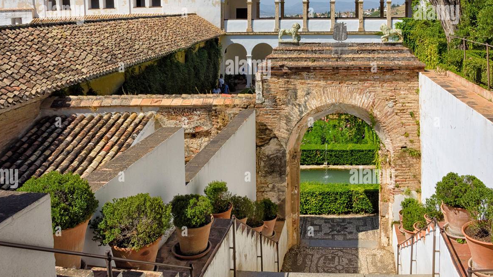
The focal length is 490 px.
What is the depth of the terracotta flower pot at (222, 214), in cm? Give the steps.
Edge pixels: (213, 216), (232, 205)
Actual size ≈ 33.1 cm
Size in the image = √((232 - 213)² + (216 - 205)²) = 22 px
Distance from the camera = focal length · actual size / size in the image = 490 · 33.1 / 22 = 737.2 cm
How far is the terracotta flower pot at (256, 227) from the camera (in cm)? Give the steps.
Edge pixels: (248, 225), (264, 222)
Actual size ≈ 30.5 cm
Size in the image = √((264 - 248)² + (225 - 222)²) = 16 px
Distance from the camera = focal length · actual size / size in the image = 490 · 30.5 / 16 = 934.1 cm
